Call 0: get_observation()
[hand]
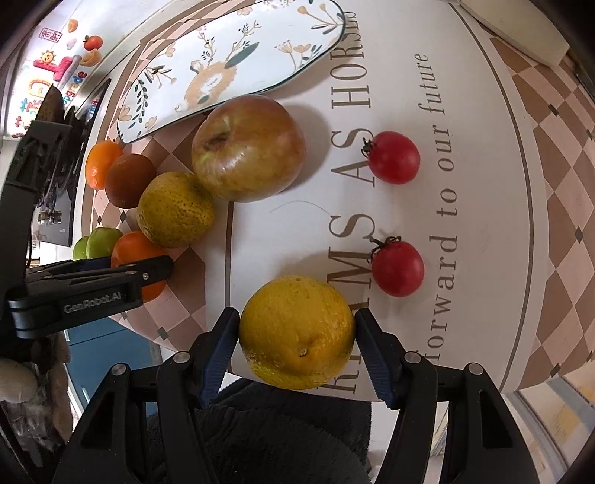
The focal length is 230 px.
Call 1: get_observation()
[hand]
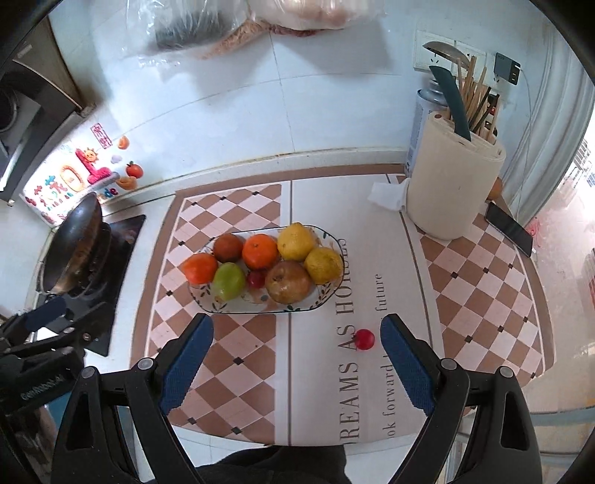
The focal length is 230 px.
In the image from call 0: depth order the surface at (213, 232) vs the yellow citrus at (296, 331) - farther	the surface at (213, 232)
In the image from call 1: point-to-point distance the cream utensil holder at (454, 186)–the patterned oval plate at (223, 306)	41.8 cm
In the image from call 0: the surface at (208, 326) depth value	17.3 cm
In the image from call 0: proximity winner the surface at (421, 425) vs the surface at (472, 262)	the surface at (421, 425)
